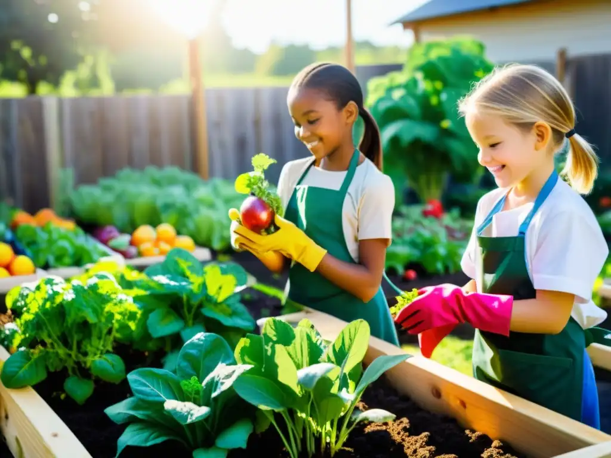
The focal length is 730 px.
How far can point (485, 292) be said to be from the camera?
1.83 metres

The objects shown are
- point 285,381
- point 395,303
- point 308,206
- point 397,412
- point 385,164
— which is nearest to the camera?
point 285,381

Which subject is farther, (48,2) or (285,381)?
(48,2)

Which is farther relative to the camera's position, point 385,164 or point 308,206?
point 385,164

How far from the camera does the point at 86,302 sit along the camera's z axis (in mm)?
2201

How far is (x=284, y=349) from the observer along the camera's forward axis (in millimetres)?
1637

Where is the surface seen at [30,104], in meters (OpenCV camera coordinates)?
(-3.14, -1.42, 8.31)

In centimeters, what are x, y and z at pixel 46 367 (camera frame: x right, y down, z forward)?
(-82, 44, 230)

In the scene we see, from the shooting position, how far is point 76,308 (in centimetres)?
217

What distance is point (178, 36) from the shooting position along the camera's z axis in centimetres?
1630

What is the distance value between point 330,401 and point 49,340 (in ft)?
3.48

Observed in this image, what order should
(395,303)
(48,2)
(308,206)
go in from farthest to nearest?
(48,2) → (395,303) → (308,206)

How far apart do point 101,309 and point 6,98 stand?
6.79 meters

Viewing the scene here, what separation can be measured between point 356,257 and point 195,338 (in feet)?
2.28

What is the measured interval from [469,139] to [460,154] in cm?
24

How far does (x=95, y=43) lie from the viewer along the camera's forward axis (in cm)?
1405

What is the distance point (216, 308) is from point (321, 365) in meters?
1.03

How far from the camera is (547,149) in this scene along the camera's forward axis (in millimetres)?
1731

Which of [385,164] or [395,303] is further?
[385,164]

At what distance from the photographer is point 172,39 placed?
629 inches

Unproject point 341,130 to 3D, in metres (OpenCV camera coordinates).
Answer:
(0.12, -0.32, 2.34)

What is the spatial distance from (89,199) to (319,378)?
5.99 meters

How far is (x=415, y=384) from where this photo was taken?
2068mm
